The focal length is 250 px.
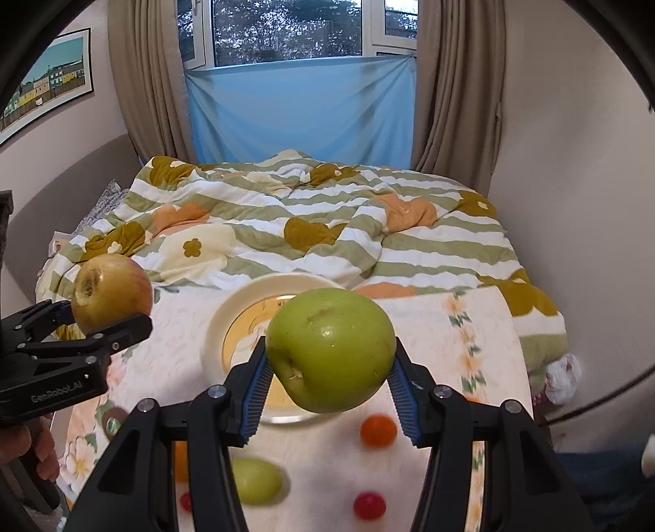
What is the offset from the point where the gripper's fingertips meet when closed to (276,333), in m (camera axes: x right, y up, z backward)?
(-0.021, 0.016, 0.035)

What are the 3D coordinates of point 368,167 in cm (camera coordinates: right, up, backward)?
(18.8, 52.8, -109.2)

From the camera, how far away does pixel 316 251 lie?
0.637 m

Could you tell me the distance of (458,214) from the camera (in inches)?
33.01

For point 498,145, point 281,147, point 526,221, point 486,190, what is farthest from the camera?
point 281,147

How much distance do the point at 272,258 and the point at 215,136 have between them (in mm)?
1147

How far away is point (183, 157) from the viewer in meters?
1.196

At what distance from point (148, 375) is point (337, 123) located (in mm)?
1404

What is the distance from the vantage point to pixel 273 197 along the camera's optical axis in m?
0.867

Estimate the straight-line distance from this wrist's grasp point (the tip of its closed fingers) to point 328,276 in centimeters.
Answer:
44.0

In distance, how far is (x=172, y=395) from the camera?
9.77 inches

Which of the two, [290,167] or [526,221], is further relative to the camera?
[290,167]

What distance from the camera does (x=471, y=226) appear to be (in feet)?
2.549

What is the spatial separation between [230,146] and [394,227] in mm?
1181

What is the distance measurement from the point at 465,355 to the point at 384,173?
0.991 m

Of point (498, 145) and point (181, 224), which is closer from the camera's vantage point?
point (181, 224)

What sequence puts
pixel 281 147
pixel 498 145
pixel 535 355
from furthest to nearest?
pixel 281 147, pixel 498 145, pixel 535 355

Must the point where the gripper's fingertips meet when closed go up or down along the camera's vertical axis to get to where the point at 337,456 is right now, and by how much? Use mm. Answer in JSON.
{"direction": "down", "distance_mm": 144}

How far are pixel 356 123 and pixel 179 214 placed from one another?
1027mm

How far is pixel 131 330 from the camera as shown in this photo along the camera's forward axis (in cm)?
12.2

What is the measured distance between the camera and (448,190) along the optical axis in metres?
0.949

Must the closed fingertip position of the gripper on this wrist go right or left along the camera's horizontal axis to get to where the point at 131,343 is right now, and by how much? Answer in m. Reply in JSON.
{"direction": "left", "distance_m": 0.127}

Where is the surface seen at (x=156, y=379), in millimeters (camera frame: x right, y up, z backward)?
(-231, -135, -261)

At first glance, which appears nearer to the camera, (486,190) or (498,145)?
(498,145)

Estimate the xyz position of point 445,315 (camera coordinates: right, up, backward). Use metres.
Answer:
(0.169, -0.052, -0.334)

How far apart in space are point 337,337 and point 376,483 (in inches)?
8.45

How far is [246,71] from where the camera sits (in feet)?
3.235
